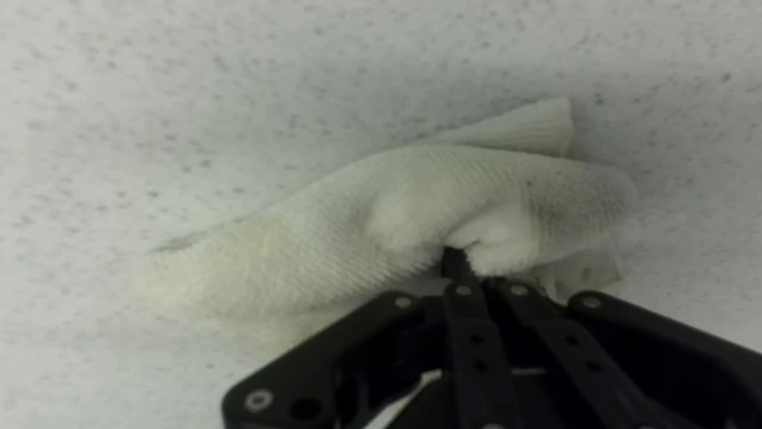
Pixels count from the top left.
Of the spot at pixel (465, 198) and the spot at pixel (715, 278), the spot at pixel (715, 278) is lower.
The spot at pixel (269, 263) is 1.9 centimeters above the floor.
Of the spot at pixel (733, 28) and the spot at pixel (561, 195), the spot at pixel (561, 195) is higher.
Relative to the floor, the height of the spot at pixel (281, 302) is 2.2 centimeters.
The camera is 14.6 centimeters above the floor.
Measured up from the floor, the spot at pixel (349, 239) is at 1.9 centimeters.
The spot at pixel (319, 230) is 1.8 centimeters above the floor.
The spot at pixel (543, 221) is 2.4 centimeters above the floor.
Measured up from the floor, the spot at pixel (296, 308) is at 2.3 centimeters.
